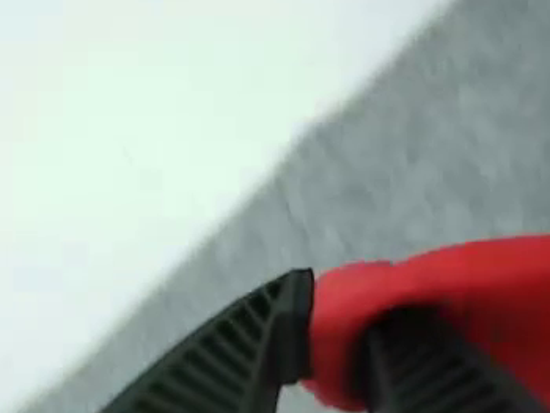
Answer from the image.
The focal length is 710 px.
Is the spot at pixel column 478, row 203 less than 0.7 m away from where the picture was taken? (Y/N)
Y.
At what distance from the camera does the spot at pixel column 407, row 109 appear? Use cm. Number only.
33.8
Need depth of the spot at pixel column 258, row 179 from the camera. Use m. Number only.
0.394
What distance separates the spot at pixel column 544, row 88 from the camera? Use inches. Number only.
11.4
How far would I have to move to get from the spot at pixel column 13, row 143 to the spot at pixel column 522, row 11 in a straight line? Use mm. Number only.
229
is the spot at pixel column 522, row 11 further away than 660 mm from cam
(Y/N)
N.
